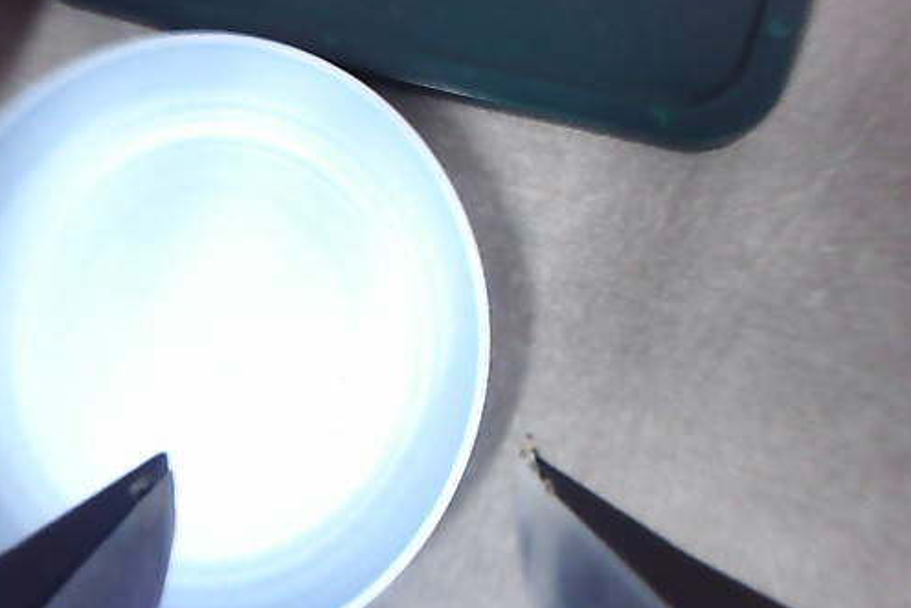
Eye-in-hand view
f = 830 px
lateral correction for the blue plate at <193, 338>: left
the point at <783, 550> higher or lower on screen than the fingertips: lower
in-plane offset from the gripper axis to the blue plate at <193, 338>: left 5.1cm, then down 3.7cm
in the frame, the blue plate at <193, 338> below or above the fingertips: above
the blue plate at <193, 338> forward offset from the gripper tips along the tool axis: 14.4cm
